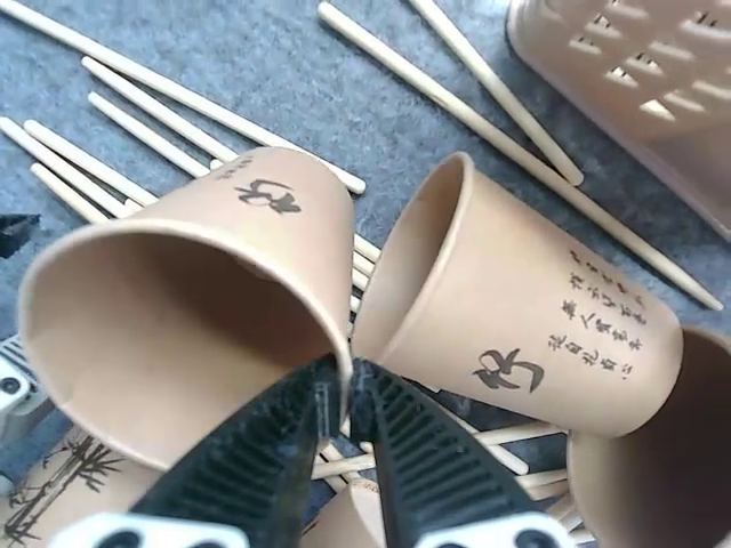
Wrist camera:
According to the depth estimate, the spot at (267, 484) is 3 inches from the camera.
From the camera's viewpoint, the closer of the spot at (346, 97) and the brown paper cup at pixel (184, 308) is the brown paper cup at pixel (184, 308).
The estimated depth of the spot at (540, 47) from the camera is 7 inches.
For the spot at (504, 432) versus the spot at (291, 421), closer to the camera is the spot at (291, 421).
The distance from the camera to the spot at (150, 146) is 8 inches.
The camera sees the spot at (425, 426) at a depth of 4 inches.
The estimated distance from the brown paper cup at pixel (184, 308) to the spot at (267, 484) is 4 inches.
